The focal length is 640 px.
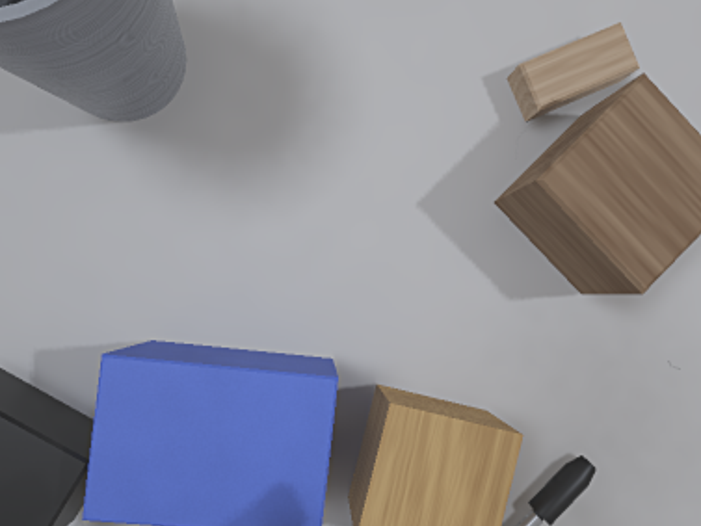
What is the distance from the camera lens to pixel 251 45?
0.255 meters

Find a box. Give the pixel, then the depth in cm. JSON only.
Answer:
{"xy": [211, 439], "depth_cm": 18.8}

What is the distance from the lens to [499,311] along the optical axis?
0.255 m

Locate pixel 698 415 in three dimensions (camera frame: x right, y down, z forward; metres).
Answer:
(0.144, 0.063, 0.257)

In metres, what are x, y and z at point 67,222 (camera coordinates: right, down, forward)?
(-0.106, -0.015, 0.248)

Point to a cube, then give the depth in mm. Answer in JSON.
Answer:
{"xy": [621, 192], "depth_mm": 207}

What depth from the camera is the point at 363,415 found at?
0.250 meters

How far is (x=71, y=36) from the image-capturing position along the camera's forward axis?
158 millimetres

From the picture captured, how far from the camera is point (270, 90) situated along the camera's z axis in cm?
25.5

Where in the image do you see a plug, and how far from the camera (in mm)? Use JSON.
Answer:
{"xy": [549, 502], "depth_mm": 241}

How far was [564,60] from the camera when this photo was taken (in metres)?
0.243

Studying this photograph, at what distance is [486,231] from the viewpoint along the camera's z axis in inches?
10.10

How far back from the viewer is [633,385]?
25.7 centimetres
